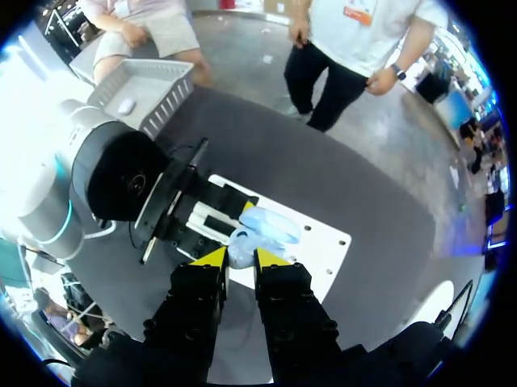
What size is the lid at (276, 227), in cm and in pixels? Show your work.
Physical span ≈ 4.5 cm
Edges: (241, 213), (299, 236)
Span in the image = sqrt((299 - 241)^2 + (236 - 213)^2) = 62 px
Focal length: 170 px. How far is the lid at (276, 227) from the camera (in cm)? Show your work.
Distance from the camera = focal length * physical span / span in the image = 170 * 4.5 / 62 = 12.3 cm
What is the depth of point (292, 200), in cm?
30.1
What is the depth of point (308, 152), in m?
0.320
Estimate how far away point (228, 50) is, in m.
1.390
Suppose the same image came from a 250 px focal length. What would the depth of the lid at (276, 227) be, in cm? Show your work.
Distance from the camera = focal length * physical span / span in the image = 250 * 4.5 / 62 = 18.1 cm
